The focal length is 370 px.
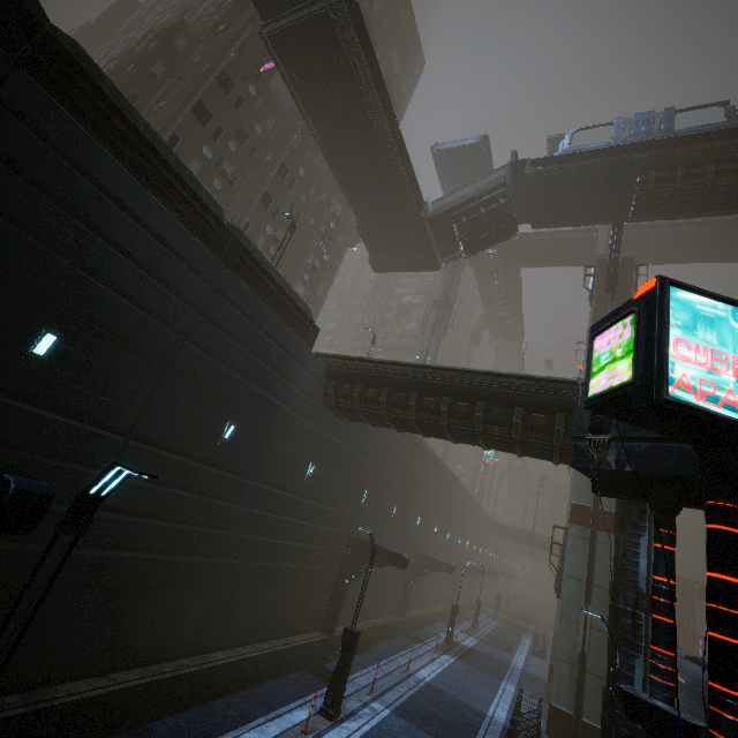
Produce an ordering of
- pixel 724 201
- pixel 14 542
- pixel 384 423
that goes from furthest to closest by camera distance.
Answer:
pixel 724 201
pixel 384 423
pixel 14 542

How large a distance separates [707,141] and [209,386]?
92.7 feet

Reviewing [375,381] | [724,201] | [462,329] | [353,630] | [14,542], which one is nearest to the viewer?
[14,542]

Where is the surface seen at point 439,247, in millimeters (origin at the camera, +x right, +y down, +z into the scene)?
(5546, -9515, 28859)

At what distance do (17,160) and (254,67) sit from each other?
22.5 meters

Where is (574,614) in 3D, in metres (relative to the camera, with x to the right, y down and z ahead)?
(9.93, 11.82, 17.80)

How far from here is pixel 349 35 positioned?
18000mm

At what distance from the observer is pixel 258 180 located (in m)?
25.6

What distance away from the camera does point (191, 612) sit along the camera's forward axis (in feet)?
41.5

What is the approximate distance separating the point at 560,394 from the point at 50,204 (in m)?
15.1

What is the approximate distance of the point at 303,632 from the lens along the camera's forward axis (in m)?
18.6

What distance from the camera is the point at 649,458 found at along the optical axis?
5.96m

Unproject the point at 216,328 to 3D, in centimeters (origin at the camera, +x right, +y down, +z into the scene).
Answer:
(-501, -134, 1211)

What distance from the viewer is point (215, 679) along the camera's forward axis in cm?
1179

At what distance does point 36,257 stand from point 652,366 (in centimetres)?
1110

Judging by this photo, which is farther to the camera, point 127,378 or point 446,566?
point 446,566

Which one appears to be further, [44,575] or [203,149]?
[203,149]

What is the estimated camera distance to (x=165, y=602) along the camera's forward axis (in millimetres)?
11719

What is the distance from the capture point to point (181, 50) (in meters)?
24.4

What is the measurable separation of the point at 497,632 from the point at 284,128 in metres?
49.5

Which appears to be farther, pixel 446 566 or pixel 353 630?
pixel 446 566

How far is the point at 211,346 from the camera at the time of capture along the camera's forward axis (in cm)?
1196

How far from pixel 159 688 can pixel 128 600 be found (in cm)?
258
